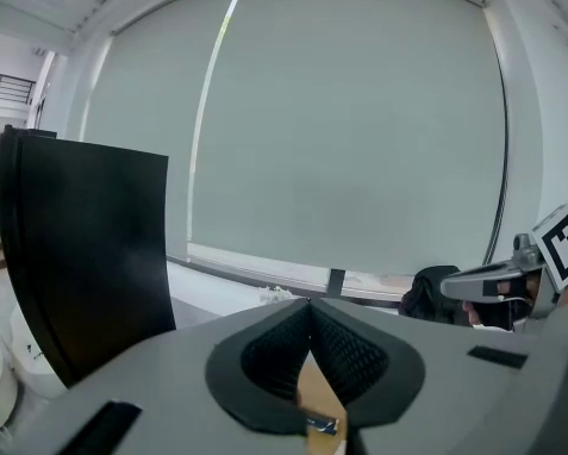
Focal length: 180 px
Prompt: Looking at this photo, is pixel (374, 217) farther from the camera than pixel (183, 144)? Write 1 for yes and 0 for no.
Response: 0

Prompt: Looking at this photo, is pixel (403, 99) farther from the camera than pixel (235, 56)? Write 1 for yes and 0 for no.
Response: 0

Prompt: Estimate how far pixel (266, 169) lies from pixel (257, 149) in the physical scene. Use a full sentence.
Response: Pixel (257, 149) and pixel (266, 169) are 106 millimetres apart.

Prompt: I want to know how far pixel (266, 169) is from the camera. Use a full sentence.
Response: Pixel (266, 169) lies at roughly 808 millimetres from the camera.

Prompt: Pixel (403, 99) is how far from pixel (183, 144)? Use a full sentence.
Response: Pixel (403, 99) lies at a distance from pixel (183, 144) of about 1142 millimetres.

